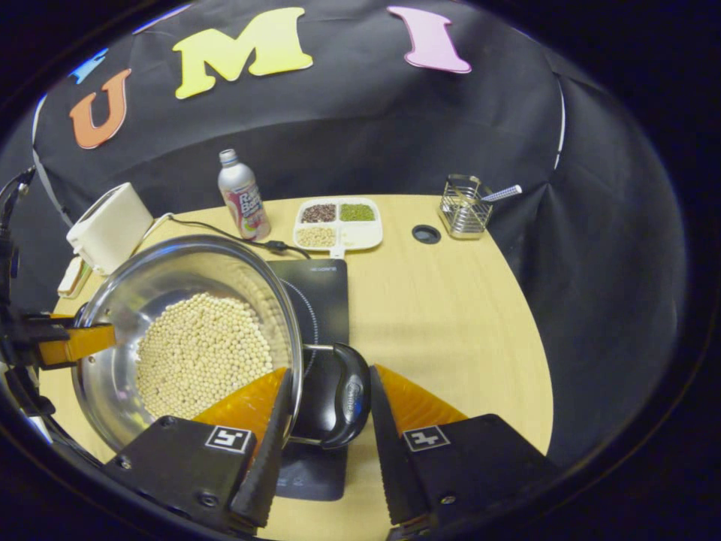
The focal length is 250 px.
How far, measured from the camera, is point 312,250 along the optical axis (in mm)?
392

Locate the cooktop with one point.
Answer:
[324, 300]

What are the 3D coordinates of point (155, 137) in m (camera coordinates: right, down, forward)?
(-0.510, -0.409, 0.361)

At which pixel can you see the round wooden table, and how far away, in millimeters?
(459, 315), 309 millimeters

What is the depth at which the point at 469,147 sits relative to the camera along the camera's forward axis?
1.665 ft

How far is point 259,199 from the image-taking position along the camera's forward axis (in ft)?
1.263

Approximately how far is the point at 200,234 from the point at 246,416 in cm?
19.2

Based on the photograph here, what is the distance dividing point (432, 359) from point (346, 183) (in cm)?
51.4

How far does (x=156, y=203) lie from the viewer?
530 mm

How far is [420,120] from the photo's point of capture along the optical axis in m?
0.457

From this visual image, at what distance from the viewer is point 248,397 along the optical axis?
0.095 meters

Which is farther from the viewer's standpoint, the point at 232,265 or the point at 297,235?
the point at 297,235

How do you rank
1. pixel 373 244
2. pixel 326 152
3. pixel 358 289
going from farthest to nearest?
1. pixel 326 152
2. pixel 373 244
3. pixel 358 289

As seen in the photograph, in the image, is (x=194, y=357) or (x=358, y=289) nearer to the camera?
(x=194, y=357)

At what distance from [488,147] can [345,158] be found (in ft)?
1.282

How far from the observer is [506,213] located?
67.6 centimetres

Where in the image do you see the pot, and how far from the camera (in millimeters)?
(158,278), 196 millimeters

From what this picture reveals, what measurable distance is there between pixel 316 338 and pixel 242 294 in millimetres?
92

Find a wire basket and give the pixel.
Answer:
(465, 207)

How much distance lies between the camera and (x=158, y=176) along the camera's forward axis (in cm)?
45.7

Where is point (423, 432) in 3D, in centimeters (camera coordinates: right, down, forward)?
(2.6, 6.6, 6.8)
